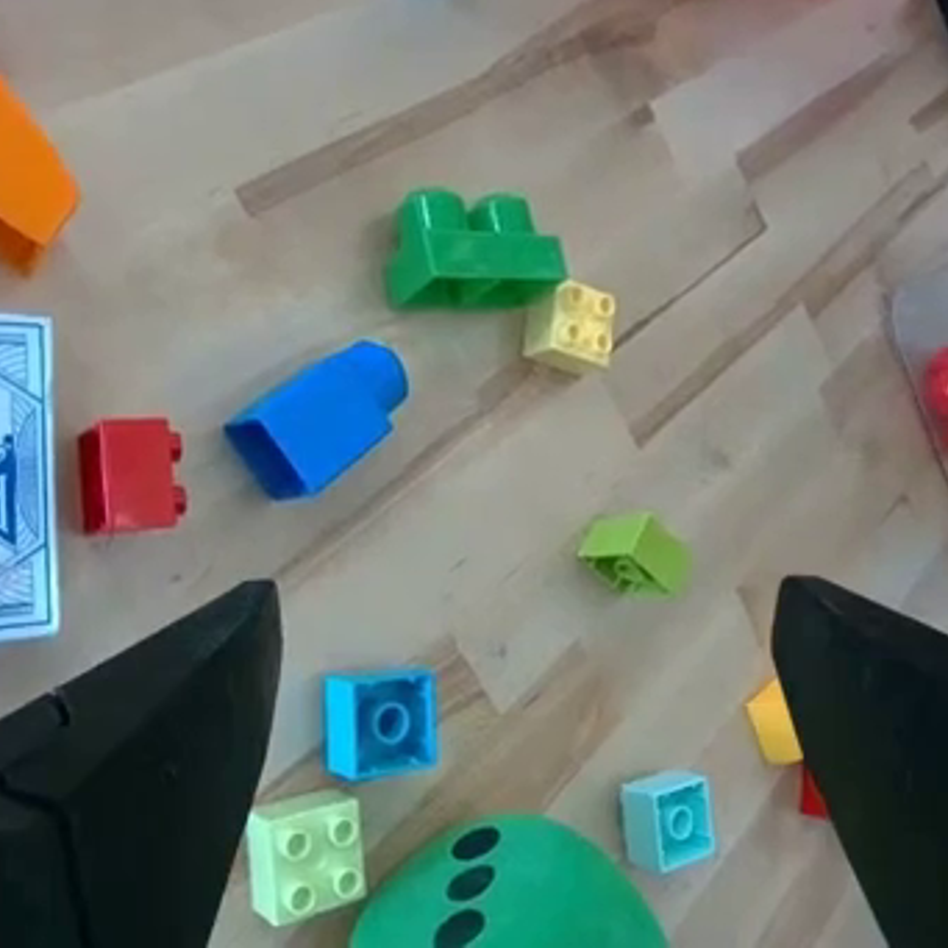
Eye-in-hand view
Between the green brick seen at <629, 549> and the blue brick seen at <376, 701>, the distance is 120 millimetres.
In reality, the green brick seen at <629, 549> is 44 millimetres wide.
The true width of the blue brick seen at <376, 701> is 37 millimetres.
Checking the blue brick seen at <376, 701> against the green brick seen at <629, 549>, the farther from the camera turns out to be the green brick.
